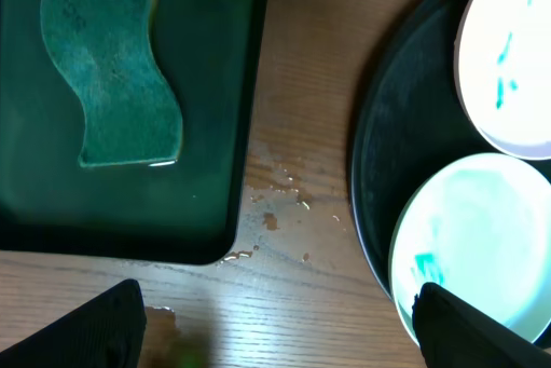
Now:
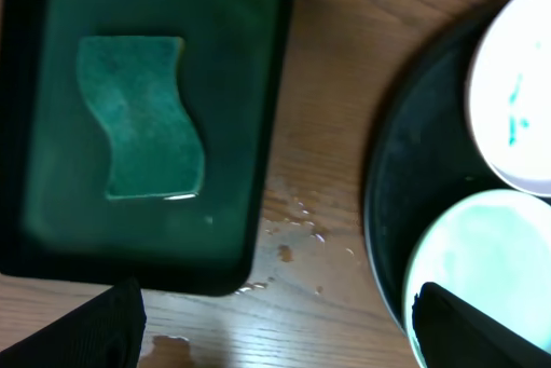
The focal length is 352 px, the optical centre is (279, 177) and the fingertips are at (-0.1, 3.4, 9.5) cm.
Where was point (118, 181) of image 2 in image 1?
[91, 148]
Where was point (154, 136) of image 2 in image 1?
[128, 99]
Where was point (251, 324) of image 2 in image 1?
[237, 292]
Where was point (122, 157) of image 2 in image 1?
[94, 121]
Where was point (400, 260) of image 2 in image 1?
[386, 226]
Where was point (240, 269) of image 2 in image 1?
[225, 237]
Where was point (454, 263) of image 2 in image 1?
[439, 228]
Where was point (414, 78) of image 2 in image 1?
[401, 37]
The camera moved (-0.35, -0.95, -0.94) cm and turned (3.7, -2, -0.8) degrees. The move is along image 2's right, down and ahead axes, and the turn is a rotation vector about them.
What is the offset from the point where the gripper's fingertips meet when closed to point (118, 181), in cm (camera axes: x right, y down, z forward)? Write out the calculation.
Match in image 1: (91, 148)
Lens distortion: small, but the shift is too small to rely on once the turn is undone
Depth: about 25.6 cm
Right of the camera = (x - centre x) * depth / focal length = (118 - 279) * 25.6 / 352 = -11.7 cm
Down from the camera = (y - centre y) * depth / focal length = (181 - 177) * 25.6 / 352 = 0.3 cm
Offset = (right, down, depth) - fingertips = (-11.7, 0.3, 25.6) - (-0.1, 3.4, 9.5) = (-11.6, -3.1, 16.1) cm
If I closed now, would that point be between the fingertips? no
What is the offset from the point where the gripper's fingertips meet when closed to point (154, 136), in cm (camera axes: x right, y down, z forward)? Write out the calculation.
Match in image 1: (128, 99)
Lens distortion: small, but the shift is too small to rely on once the turn is undone
Depth: about 25.4 cm
Right of the camera = (x - centre x) * depth / focal length = (154 - 279) * 25.4 / 352 = -9.0 cm
Down from the camera = (y - centre y) * depth / focal length = (136 - 177) * 25.4 / 352 = -3.0 cm
Offset = (right, down, depth) - fingertips = (-9.0, -3.0, 25.4) - (-0.1, 3.4, 9.5) = (-8.9, -6.4, 15.9) cm
If I closed now, would that point be between the fingertips? no
